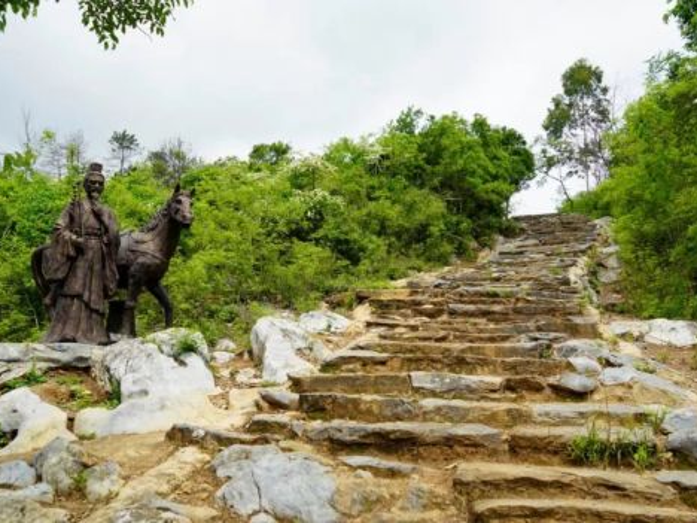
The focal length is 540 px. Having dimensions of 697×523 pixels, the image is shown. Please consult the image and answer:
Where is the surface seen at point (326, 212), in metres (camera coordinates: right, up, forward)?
(-0.43, 0.95, 10.48)

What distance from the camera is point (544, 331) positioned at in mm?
6031

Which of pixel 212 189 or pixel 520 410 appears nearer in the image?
pixel 520 410

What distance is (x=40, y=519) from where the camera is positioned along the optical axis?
267 cm

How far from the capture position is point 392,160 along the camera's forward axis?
13006 mm

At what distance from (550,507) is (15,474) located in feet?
9.93

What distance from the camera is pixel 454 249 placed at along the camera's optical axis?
13.0 meters

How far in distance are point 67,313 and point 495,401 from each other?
4.28 meters

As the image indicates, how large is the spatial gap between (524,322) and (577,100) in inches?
1101

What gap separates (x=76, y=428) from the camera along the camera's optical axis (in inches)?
161

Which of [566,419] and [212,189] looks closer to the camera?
[566,419]

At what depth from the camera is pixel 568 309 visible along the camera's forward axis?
22.3 feet

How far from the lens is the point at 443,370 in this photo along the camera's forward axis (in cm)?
500

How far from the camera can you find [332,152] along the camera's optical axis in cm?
1325

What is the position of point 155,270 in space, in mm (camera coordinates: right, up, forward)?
(-2134, -97, 5896)

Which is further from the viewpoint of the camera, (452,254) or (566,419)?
(452,254)

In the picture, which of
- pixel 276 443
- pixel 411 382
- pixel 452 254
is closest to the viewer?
pixel 276 443

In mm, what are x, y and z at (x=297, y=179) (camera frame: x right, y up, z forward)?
(-1164, 1844, 12138)

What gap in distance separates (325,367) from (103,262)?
268 centimetres

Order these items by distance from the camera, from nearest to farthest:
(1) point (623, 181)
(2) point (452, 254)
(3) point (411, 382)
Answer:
1. (3) point (411, 382)
2. (1) point (623, 181)
3. (2) point (452, 254)

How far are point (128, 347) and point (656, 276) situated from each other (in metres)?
7.31

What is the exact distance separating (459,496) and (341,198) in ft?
27.1

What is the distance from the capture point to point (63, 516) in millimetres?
2706
